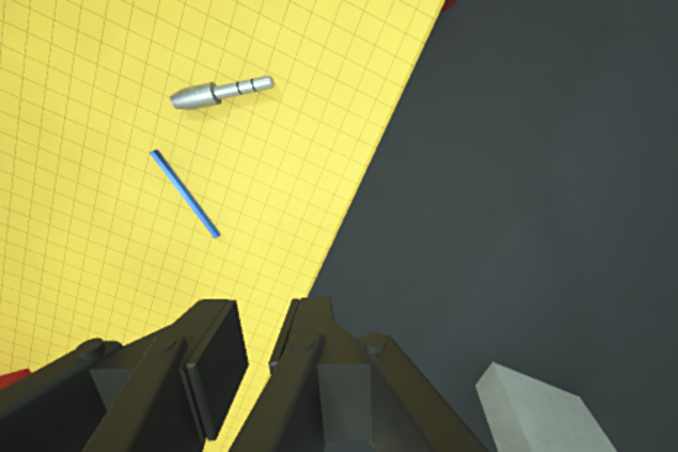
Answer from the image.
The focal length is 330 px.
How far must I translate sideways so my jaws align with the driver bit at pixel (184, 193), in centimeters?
Left 8 centimeters

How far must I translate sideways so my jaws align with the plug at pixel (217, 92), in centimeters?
Left 5 centimeters

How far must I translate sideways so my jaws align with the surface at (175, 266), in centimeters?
Left 9 centimeters

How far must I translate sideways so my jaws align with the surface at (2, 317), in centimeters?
Left 22 centimeters

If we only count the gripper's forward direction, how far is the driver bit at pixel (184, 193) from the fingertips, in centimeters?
Around 11 centimeters

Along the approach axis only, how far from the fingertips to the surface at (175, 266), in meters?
Around 0.11 meters

